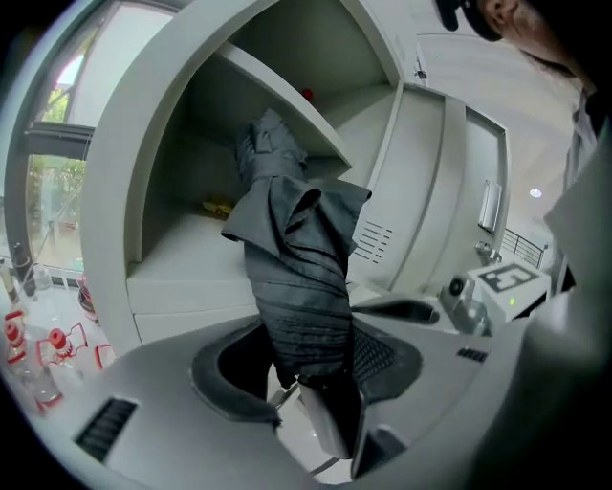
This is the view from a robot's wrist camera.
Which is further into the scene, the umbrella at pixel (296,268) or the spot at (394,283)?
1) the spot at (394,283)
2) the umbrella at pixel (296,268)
1)
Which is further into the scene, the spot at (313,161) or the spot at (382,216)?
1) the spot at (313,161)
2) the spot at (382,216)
1)
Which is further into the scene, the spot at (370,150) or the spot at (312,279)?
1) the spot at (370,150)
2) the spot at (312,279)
1)
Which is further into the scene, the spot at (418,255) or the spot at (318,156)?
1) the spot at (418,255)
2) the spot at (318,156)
2)
